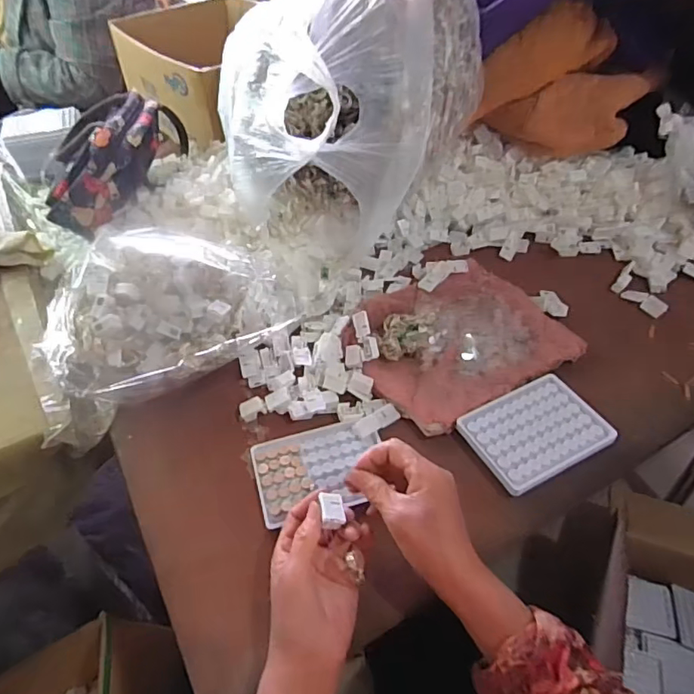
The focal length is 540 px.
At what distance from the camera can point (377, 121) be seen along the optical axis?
66.1 cm

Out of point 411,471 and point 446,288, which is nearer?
point 411,471

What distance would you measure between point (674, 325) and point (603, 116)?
315 millimetres

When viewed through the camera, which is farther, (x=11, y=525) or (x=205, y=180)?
(x=205, y=180)

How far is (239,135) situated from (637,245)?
0.55 m

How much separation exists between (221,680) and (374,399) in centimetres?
29.8

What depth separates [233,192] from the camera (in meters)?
0.73

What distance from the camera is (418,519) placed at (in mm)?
400

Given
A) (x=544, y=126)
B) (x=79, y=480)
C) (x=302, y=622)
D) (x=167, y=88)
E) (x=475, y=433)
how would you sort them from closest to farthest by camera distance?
1. (x=302, y=622)
2. (x=475, y=433)
3. (x=79, y=480)
4. (x=544, y=126)
5. (x=167, y=88)

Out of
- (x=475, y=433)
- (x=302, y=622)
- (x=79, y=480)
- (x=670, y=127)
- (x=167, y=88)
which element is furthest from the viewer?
(x=167, y=88)

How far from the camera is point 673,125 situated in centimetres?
69.7

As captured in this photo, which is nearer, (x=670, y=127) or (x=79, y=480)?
(x=79, y=480)

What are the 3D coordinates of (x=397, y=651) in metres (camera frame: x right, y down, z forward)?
(0.087, 0.524, 0.920)

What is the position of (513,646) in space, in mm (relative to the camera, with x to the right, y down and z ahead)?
(114, 206, 367)

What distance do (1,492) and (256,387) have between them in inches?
11.07

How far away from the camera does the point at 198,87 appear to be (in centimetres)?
86.8

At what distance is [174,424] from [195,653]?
242 millimetres

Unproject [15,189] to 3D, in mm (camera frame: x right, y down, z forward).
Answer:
(-557, -264, 898)

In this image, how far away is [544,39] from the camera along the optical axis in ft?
2.39

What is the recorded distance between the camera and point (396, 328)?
0.62 meters

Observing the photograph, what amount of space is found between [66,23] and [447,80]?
93.6 cm

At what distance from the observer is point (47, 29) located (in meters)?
1.16

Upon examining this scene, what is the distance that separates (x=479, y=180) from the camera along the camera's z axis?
81.5 cm
